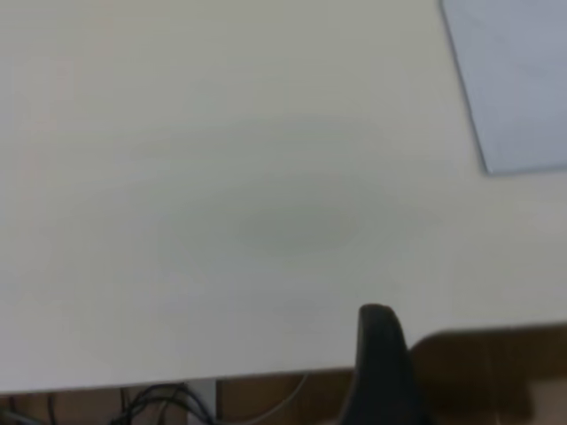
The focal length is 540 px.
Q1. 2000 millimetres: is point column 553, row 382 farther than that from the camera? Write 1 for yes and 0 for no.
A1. 0

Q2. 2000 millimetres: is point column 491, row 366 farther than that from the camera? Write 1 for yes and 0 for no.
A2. 0

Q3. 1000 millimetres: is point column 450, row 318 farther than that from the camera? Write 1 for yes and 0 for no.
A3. 0

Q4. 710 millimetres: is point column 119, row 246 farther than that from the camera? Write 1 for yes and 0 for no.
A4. 0

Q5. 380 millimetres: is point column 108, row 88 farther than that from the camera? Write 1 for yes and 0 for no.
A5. 1

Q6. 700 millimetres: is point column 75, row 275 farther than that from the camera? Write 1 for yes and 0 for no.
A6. 0

